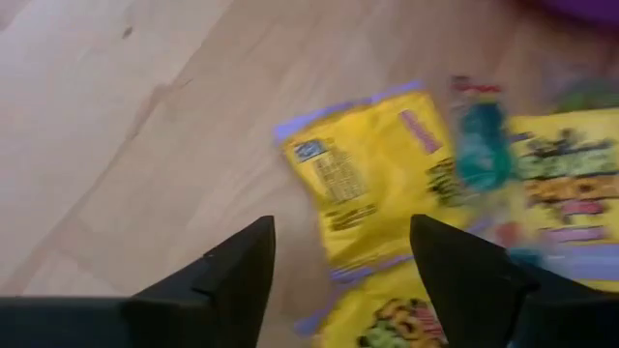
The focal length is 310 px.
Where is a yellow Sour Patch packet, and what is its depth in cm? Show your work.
Position in the image: (370, 155)
Edge pixels: (349, 103), (410, 251)
Apparent size = sqrt((410 - 349)^2 + (251 - 103)^2) = 160 px
Real size ≈ 7.7 cm
Distance from the camera = focal length * real size / apparent size = 310 * 7.7 / 160 = 14.9 cm
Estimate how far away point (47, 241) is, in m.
0.140
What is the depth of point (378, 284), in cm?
13.9
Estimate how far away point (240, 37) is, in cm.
16.3
